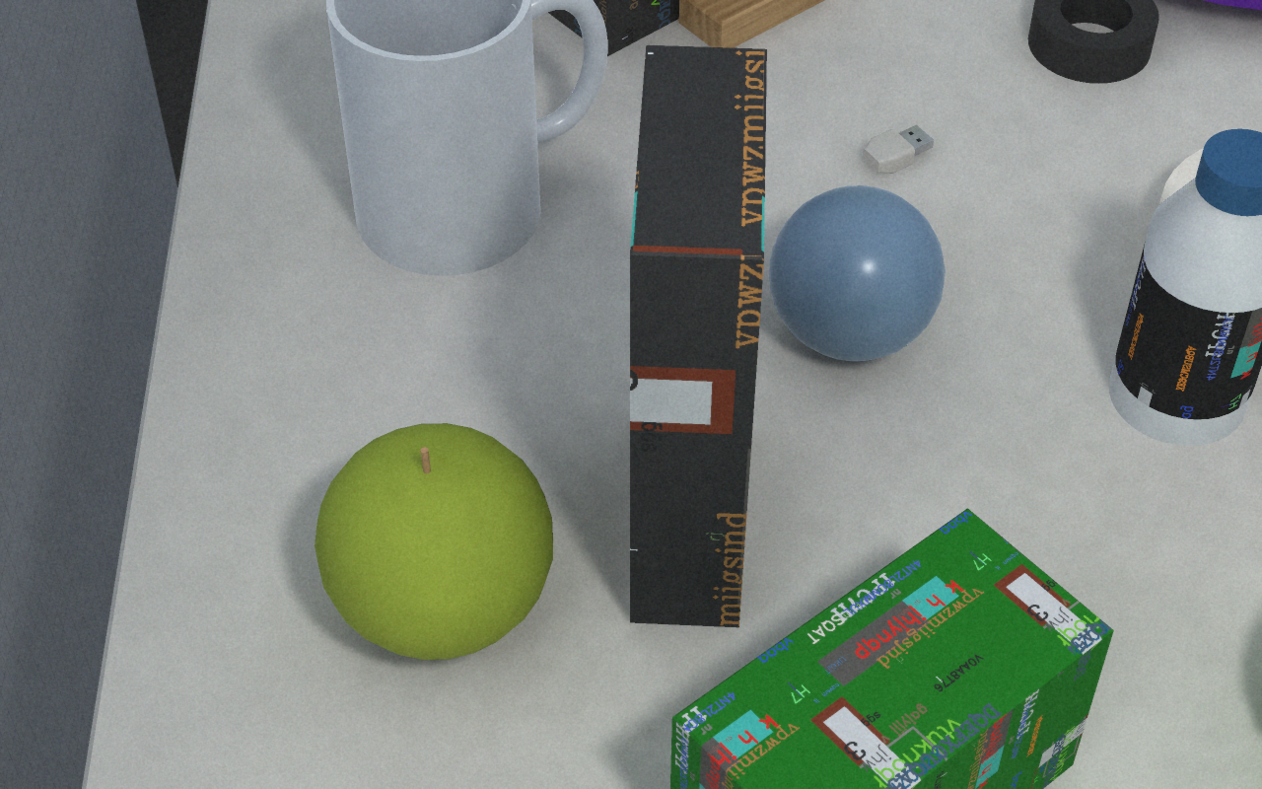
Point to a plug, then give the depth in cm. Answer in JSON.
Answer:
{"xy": [896, 149], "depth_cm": 85.4}

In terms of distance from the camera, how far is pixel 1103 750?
2.194ft

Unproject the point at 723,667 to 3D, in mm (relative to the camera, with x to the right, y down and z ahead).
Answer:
(31, 93, 691)

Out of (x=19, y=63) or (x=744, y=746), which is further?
(x=19, y=63)

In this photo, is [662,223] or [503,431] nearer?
[662,223]

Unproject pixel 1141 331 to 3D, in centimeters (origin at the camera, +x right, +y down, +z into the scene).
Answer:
(18.5, -2.3, 73.4)

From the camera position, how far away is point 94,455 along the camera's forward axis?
45.38 inches

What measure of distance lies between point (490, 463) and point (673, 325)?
0.101 metres

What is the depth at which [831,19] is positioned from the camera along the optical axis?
0.930 meters

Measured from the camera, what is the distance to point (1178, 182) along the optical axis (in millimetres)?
819

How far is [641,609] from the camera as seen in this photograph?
696mm

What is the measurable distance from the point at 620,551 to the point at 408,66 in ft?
0.633

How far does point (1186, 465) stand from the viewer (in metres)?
0.751

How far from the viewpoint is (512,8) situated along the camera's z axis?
79.0cm

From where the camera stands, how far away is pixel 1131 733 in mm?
673

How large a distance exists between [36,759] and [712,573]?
1.581 feet

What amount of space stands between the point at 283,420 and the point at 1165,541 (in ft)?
1.079

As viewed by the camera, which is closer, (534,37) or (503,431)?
(503,431)

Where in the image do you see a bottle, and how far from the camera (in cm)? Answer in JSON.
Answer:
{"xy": [1197, 303], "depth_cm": 70.5}
